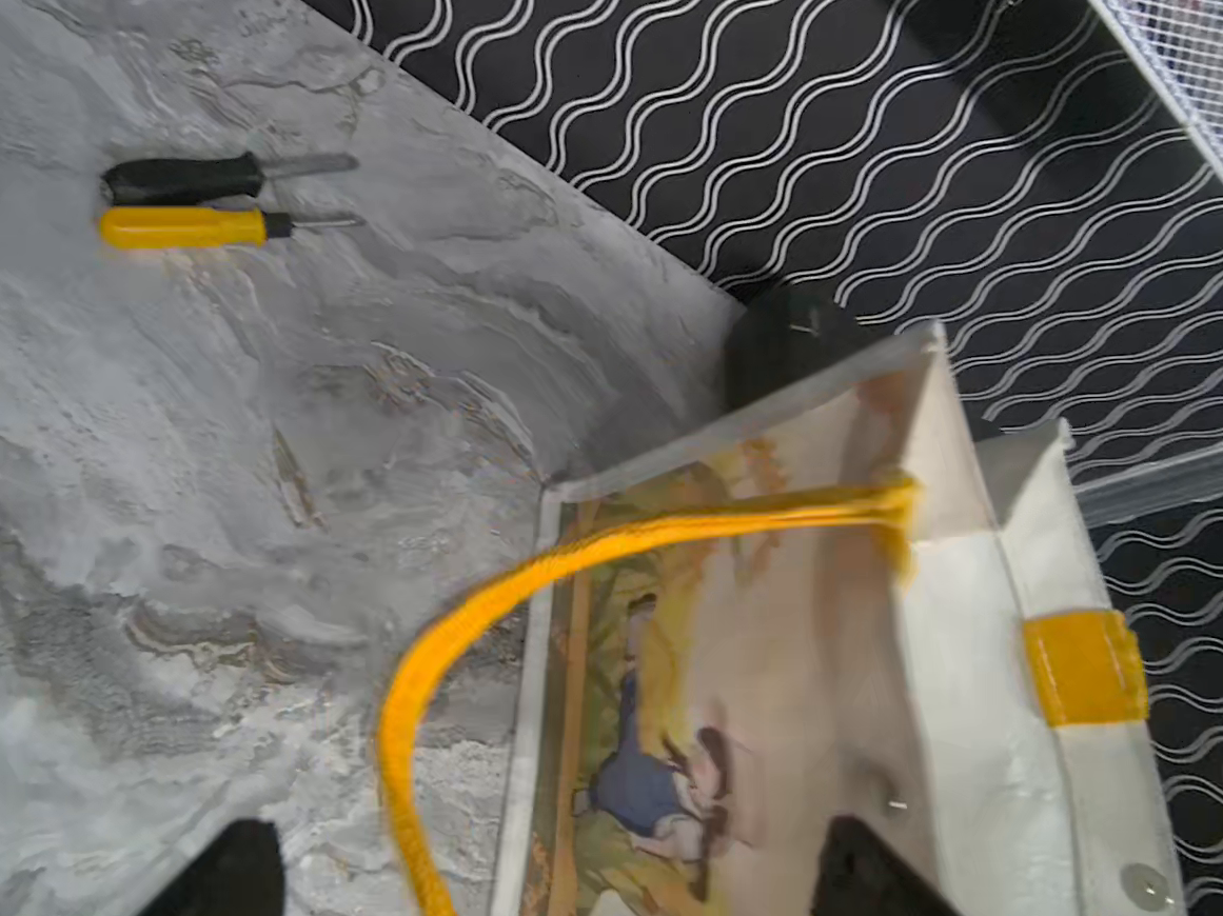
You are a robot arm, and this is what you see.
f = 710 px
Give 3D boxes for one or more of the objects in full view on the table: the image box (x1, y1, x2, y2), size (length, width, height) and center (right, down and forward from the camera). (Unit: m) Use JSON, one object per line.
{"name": "yellow screwdriver", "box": [100, 205, 362, 250], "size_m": [0.111, 0.017, 0.017], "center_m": [-0.196, -0.108, 0.351]}
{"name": "black screwdriver", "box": [102, 153, 358, 206], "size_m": [0.126, 0.024, 0.018], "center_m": [-0.200, -0.139, 0.363]}

